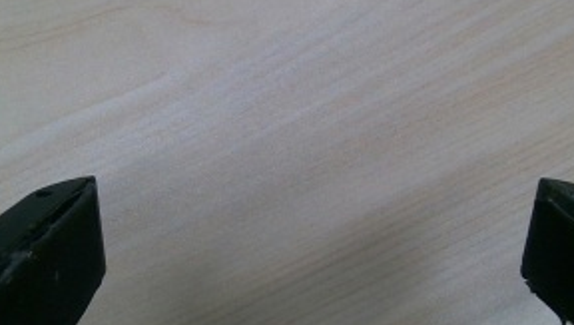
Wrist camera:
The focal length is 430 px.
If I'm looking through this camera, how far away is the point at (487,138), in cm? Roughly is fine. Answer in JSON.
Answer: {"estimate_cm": 14}
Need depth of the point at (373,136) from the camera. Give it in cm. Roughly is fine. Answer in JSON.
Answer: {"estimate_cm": 13}
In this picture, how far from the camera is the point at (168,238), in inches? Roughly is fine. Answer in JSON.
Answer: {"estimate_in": 5}
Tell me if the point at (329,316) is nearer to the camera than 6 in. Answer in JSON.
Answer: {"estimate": true}
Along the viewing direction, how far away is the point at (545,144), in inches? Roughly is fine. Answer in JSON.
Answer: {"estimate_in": 5}
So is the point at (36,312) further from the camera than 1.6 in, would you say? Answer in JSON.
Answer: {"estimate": true}
